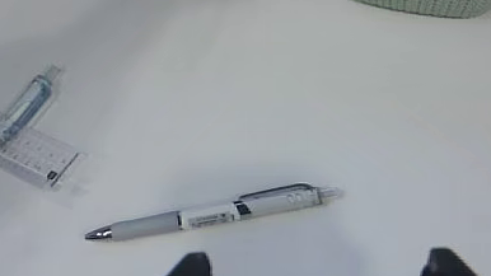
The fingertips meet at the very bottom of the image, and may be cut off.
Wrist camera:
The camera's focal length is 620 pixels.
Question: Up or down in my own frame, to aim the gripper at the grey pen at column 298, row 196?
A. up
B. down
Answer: B

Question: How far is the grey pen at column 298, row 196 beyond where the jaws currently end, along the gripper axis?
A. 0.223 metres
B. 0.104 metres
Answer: A

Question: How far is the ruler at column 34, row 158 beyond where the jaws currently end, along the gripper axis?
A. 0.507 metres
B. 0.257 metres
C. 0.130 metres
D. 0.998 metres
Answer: B

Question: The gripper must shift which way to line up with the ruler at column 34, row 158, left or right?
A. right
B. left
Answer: B

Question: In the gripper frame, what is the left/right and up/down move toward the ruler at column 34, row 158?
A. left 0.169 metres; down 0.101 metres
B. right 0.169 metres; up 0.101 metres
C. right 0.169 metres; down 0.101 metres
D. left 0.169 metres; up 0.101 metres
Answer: A

